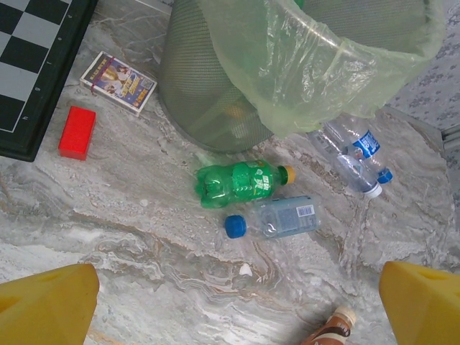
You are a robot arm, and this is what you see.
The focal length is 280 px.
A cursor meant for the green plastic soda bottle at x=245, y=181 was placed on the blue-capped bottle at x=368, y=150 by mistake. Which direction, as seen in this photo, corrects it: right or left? left
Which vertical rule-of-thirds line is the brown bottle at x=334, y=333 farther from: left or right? left
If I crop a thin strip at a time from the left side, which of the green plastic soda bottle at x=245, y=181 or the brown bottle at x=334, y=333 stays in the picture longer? the brown bottle
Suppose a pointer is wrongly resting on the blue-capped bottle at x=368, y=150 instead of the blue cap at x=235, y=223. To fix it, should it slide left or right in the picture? left
